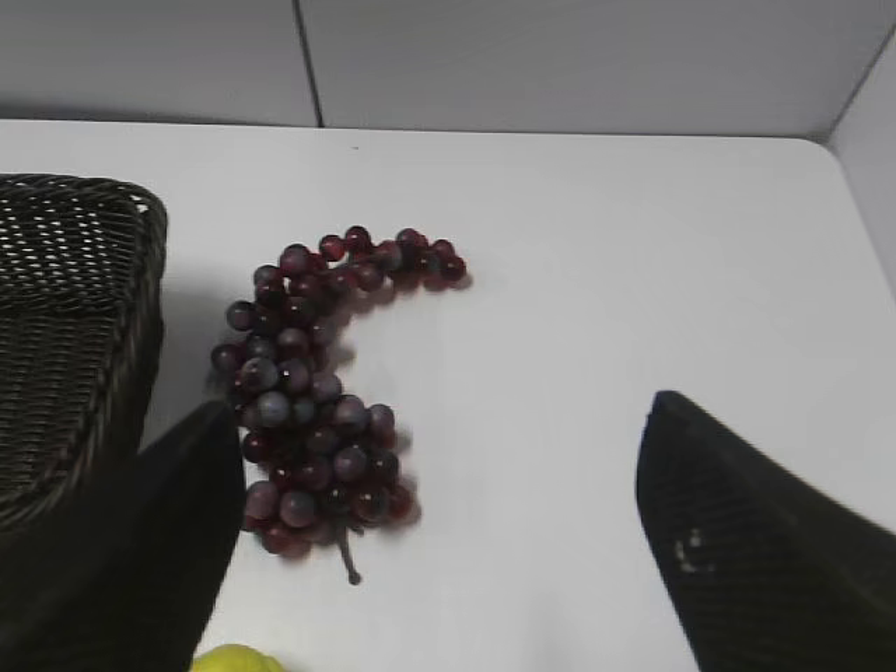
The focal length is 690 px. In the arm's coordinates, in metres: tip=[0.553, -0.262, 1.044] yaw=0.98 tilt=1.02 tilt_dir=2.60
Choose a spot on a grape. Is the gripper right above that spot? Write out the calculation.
Grape: pixel (314, 391)
Spot straight below the gripper: (479, 657)
Error right in the image ≈ -0.080 m
Error up in the image ≈ 0.121 m
Image right, in the arm's axes = (cos(yaw), sin(yaw)) = (cos(0.98), sin(0.98)) = (0.557, 0.830)
Image up, in the arm's axes = (-sin(yaw), cos(yaw)) = (-0.830, 0.557)
Move = error right × image right + error up × image up = -0.080 × (0.557, 0.830) + 0.121 × (-0.830, 0.557) = (-0.145, 0.001) m
Target = tip + move = (0.553, -0.262) + (-0.145, 0.001) = (0.408, -0.261) m
Distance to move = √((-0.145)² + 0.001²) = 0.145 m
Lined up (within 0.02 m)? 0.145 ≥ 0.02, so no
